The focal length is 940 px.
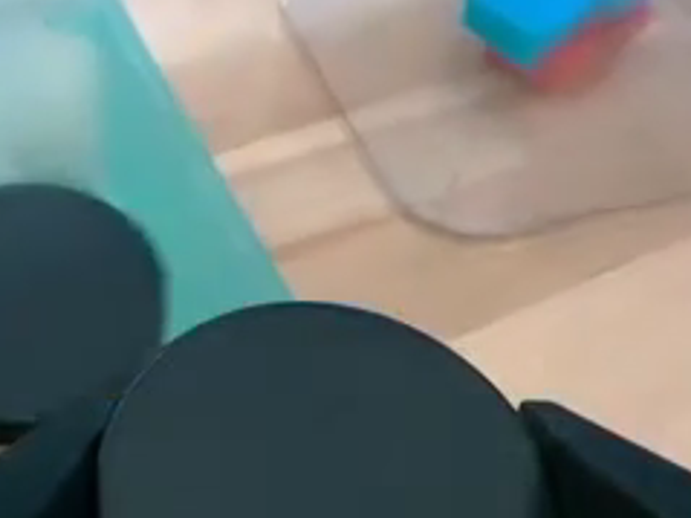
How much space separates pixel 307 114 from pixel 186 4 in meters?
0.074

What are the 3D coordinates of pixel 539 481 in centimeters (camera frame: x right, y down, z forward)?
(1.9, 2.2, 9.6)

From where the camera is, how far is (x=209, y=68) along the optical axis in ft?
1.100

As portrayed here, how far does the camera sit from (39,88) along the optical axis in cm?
27.0

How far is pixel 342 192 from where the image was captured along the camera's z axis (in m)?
0.305

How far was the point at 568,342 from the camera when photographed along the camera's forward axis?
0.280 meters

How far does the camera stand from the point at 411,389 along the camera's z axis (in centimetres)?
10.0

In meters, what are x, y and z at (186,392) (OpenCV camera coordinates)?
(-0.016, 0.014, 0.095)

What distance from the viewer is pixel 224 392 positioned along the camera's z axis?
0.095 meters

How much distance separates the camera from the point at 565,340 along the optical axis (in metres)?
0.281

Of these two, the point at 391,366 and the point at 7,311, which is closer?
the point at 391,366

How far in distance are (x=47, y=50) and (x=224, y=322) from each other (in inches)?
7.39

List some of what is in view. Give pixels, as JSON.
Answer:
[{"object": "black-lidded clear jar", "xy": [325, 504]}]

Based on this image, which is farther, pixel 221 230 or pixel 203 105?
pixel 203 105

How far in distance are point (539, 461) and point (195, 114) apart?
24.2cm

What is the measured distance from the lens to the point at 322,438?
94 millimetres

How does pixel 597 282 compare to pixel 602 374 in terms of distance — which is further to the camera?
pixel 597 282
